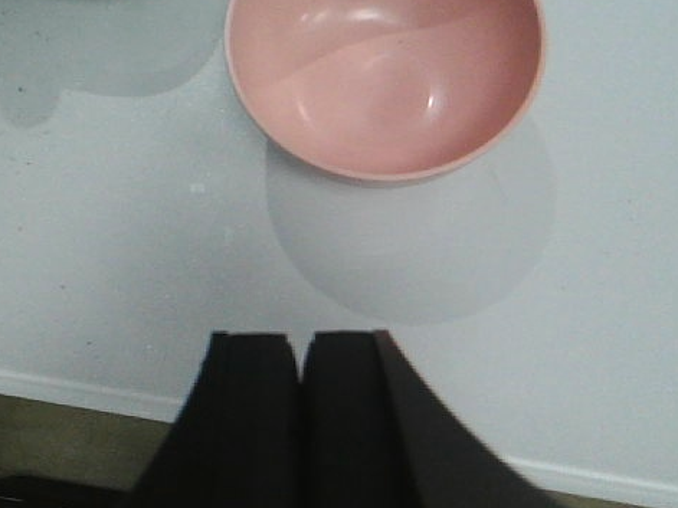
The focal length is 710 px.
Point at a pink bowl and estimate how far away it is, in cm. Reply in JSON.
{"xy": [386, 38], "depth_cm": 35.1}
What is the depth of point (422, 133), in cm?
33.1
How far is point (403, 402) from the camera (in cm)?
8.8
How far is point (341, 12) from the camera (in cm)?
35.1
